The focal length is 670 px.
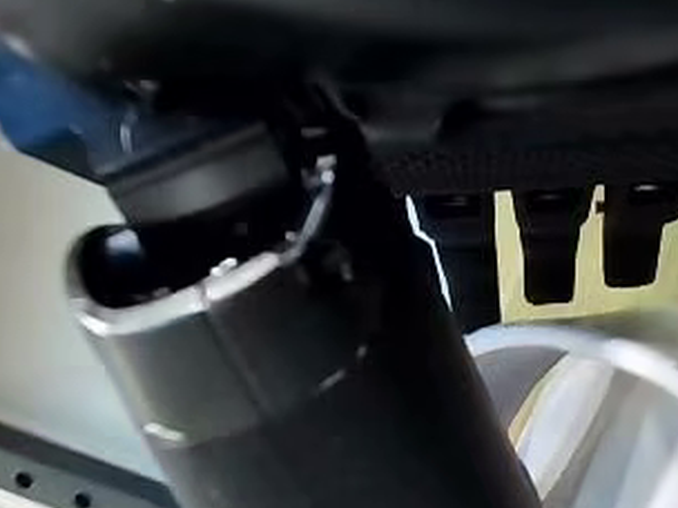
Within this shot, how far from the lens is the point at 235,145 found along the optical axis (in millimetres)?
58

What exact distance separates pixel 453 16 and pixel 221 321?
28 millimetres

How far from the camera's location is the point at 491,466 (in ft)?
0.213

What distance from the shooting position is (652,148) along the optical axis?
6.2 cm

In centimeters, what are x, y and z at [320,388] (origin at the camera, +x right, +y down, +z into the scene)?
(-0.2, 1.1, 5.7)

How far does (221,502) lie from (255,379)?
0.014 m

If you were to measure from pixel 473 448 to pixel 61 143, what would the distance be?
0.051m

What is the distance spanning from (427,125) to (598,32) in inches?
0.63

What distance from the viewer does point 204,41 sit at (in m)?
0.054

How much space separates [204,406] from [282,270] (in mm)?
13

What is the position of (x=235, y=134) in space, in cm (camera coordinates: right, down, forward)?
(-0.8, -0.9, 5.8)

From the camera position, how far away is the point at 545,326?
137 millimetres

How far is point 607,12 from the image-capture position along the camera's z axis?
0.045 metres

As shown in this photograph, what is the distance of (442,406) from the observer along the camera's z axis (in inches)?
2.42

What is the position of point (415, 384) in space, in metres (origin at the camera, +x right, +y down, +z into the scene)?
(0.007, 0.012, 0.060)

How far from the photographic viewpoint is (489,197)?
0.403 feet

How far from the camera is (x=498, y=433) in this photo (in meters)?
0.069

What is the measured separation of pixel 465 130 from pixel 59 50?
0.032 metres
